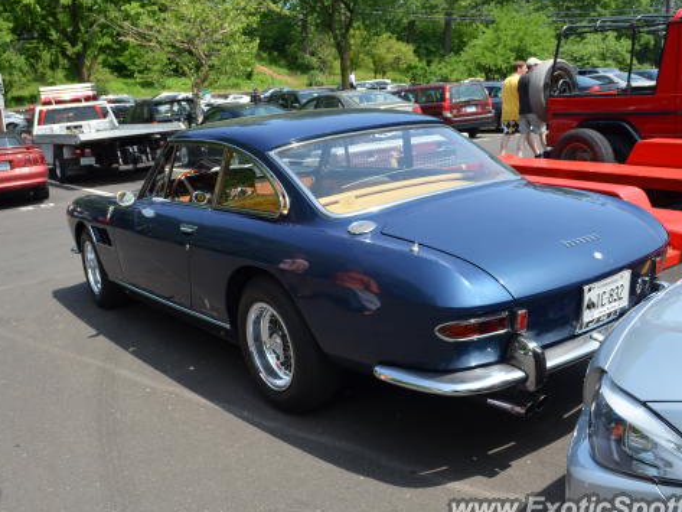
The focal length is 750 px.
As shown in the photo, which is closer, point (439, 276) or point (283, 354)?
point (439, 276)

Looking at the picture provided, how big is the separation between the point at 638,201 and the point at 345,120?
215cm

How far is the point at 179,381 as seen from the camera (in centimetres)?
480

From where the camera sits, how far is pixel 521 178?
15.1ft

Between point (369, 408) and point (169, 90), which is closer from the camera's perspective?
point (369, 408)

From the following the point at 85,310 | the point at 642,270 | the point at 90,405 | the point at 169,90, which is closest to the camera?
the point at 642,270

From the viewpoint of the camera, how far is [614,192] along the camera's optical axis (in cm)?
522

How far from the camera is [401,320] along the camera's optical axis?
3.25 meters

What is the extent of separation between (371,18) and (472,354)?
41905 millimetres

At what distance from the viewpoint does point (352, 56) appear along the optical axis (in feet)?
191

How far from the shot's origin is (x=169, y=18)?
1978cm

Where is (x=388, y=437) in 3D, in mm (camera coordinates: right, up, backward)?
(241, -923, -3840)

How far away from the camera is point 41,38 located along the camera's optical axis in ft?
92.8

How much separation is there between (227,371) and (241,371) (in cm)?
10

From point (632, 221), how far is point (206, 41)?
1794 cm

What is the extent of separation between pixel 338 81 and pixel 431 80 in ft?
33.2

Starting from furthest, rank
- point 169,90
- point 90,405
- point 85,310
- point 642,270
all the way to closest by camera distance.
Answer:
point 169,90
point 85,310
point 90,405
point 642,270

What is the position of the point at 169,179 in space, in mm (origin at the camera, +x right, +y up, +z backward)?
(-1206, 537, -5264)

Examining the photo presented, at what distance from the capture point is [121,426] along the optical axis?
4229 millimetres

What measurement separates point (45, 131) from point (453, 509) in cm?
1627

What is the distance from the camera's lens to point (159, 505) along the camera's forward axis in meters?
3.37

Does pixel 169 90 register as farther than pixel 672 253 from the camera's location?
Yes

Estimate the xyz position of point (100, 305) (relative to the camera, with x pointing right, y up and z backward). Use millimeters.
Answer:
(-2092, -426, -6526)
